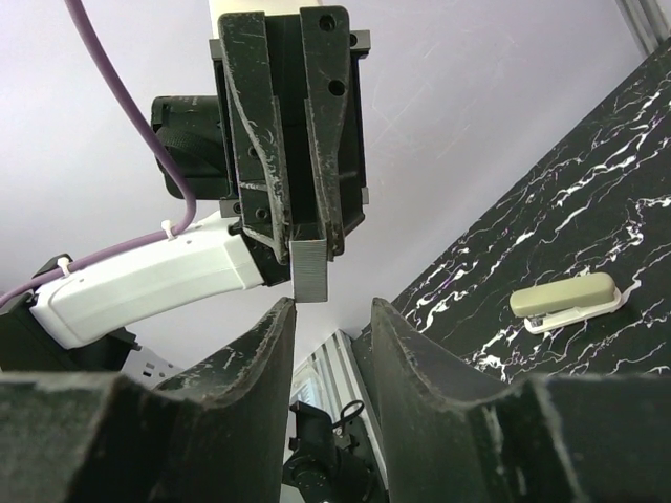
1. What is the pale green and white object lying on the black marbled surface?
A stapler
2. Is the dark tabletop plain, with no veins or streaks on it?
No, it has white marble-like veins running across it.
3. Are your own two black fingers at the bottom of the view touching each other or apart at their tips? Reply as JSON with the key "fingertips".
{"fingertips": "apart"}
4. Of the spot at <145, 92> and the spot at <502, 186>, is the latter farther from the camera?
Yes
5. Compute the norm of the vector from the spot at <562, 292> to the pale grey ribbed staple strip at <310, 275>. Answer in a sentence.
Measured in 3D, the distance from the spot at <562, 292> to the pale grey ribbed staple strip at <310, 275> is 0.39 m.
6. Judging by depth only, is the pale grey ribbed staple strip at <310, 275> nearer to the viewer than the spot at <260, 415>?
No
